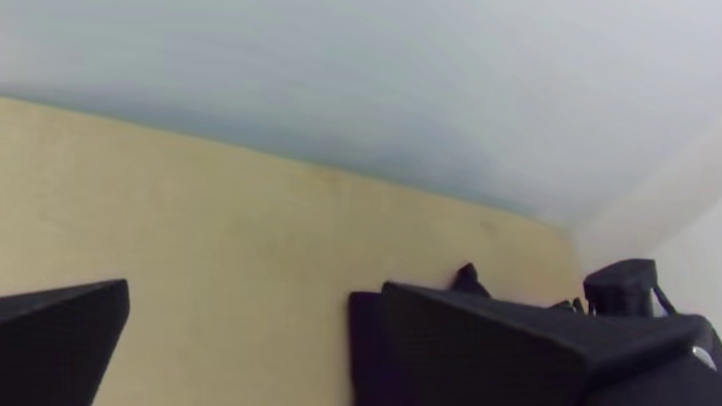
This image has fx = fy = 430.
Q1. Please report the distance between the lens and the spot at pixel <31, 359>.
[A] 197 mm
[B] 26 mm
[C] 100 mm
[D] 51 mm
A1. D

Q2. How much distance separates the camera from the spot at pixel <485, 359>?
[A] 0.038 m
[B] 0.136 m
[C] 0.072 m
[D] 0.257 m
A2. C

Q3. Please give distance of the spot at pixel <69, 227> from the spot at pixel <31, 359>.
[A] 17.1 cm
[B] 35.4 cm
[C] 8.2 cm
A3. B

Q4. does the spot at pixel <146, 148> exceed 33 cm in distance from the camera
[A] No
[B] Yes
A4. B

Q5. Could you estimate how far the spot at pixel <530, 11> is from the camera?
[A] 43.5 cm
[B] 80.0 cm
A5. A

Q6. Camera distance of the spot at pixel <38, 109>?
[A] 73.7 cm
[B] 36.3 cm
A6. B

